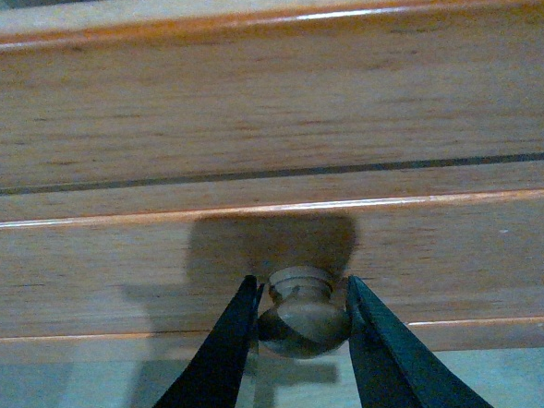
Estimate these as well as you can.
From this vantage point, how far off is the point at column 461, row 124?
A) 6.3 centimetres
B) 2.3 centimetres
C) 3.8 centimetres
A
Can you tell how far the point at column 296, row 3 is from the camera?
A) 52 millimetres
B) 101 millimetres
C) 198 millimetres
A
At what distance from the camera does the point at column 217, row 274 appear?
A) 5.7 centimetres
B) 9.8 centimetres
B
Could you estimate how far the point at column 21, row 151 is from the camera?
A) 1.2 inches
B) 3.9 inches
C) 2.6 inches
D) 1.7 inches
C
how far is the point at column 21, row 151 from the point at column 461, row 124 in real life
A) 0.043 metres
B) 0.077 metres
B
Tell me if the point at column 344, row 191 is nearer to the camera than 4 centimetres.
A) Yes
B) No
B
